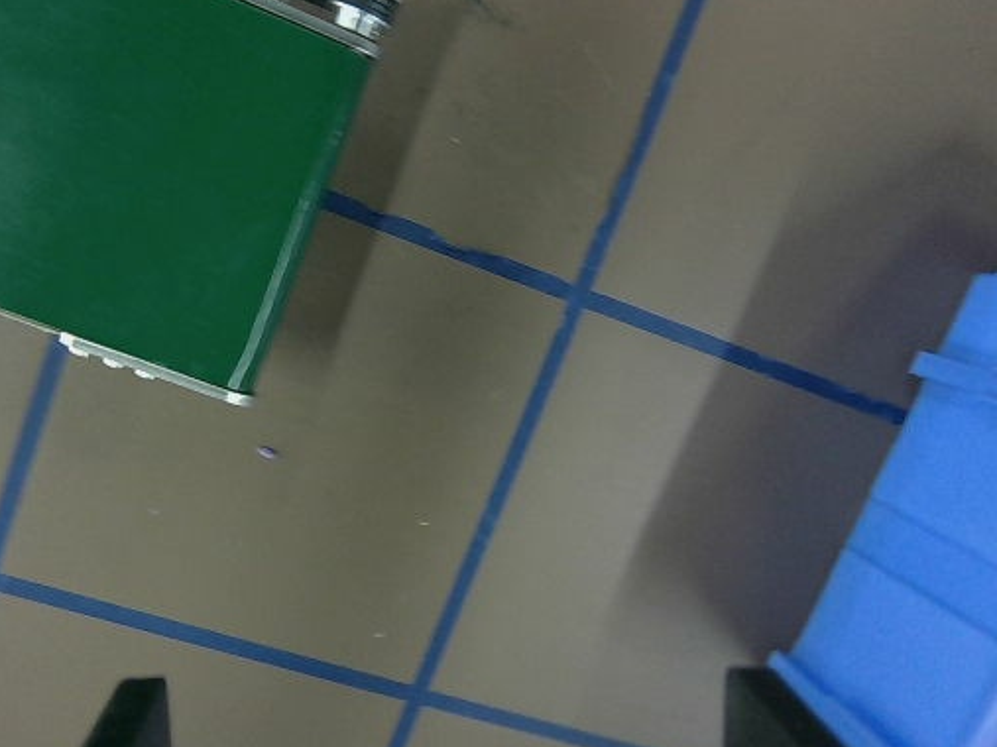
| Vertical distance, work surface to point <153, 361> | 7 centimetres. |
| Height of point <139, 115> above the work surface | 7 centimetres. |
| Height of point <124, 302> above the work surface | 7 centimetres. |
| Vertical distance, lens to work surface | 45 centimetres. |
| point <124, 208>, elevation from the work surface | 7 centimetres. |
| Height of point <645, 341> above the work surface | 0 centimetres. |
